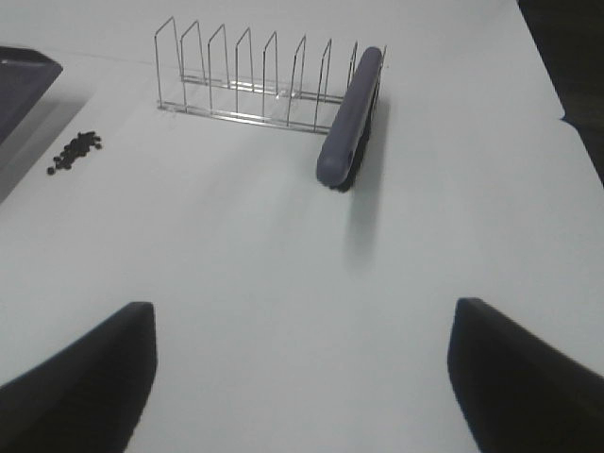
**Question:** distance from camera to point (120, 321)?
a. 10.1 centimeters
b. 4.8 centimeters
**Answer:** a

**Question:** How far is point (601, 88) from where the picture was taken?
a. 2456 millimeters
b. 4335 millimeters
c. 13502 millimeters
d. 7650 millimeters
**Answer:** a

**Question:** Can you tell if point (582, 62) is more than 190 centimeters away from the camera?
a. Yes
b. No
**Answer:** a

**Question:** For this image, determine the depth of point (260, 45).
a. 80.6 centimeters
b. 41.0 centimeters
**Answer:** a

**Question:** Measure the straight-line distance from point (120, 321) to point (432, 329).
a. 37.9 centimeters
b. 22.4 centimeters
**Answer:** a

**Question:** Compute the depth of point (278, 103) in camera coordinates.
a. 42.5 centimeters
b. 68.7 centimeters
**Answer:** b

